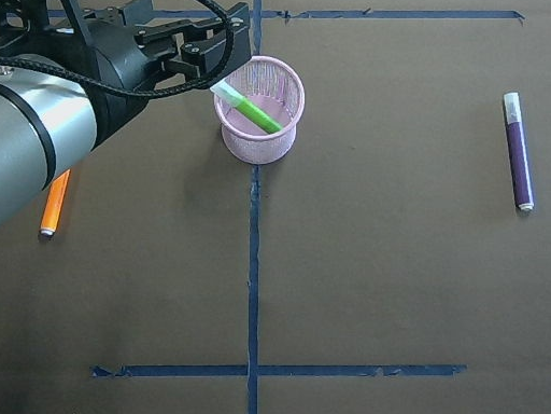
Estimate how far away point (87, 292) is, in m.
0.785
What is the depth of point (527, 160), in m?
0.830
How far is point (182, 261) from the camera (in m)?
0.795
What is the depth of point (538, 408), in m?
0.745
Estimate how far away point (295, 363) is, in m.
0.761
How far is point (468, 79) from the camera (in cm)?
86.7
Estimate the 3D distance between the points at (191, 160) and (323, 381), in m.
0.269
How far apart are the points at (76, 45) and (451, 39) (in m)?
0.553
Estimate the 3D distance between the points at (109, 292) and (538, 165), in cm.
48.3
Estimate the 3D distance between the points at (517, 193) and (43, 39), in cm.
56.2
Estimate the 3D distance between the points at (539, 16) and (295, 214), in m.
0.380
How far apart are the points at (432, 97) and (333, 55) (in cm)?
12.4
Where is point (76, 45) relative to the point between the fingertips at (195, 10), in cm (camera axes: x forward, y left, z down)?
-16.2, 5.3, 4.1
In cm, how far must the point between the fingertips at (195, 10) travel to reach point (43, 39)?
17.6
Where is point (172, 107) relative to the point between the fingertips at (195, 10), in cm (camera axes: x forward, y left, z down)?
24.6, 5.1, 7.9
